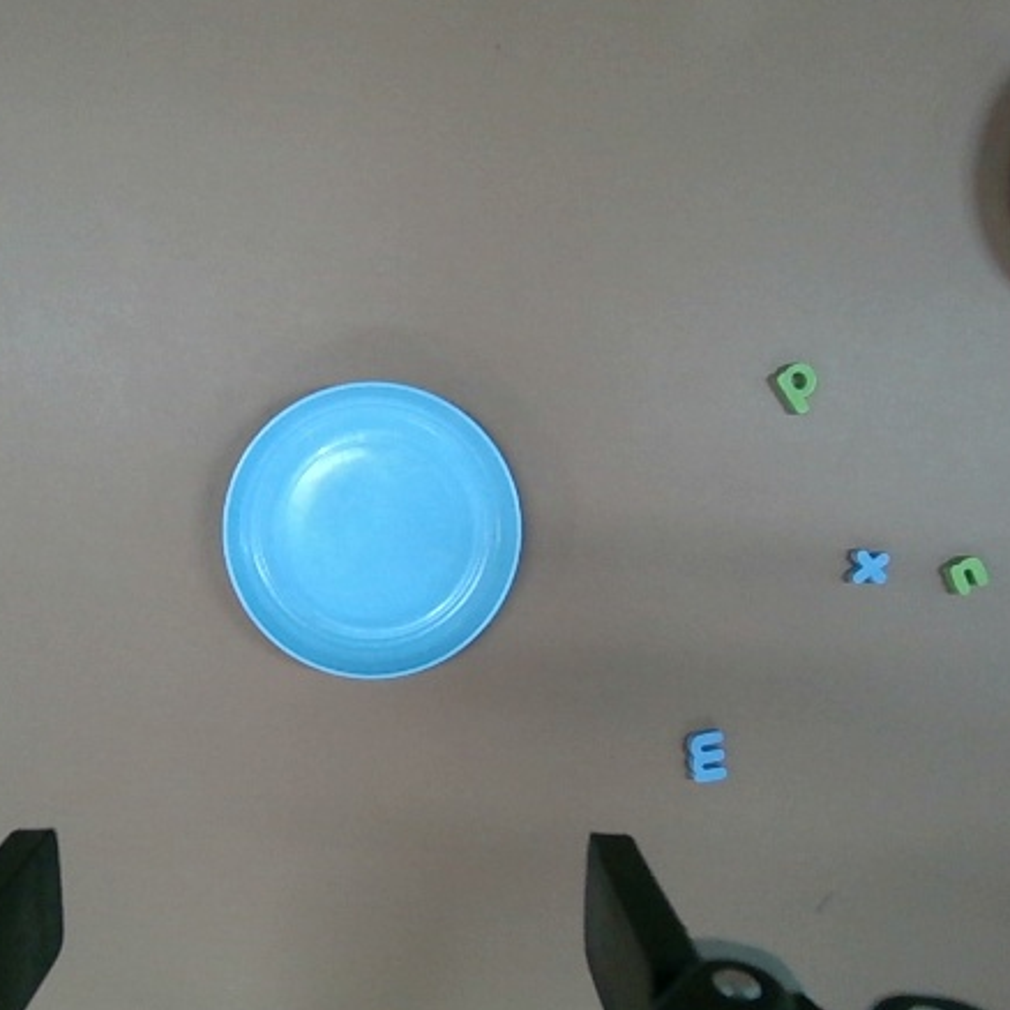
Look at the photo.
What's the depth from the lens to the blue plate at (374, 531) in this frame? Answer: Along the camera's viewing axis, the blue plate at (374, 531) is 61.9 cm out.
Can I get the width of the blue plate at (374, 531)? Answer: The width of the blue plate at (374, 531) is 20.1 cm.
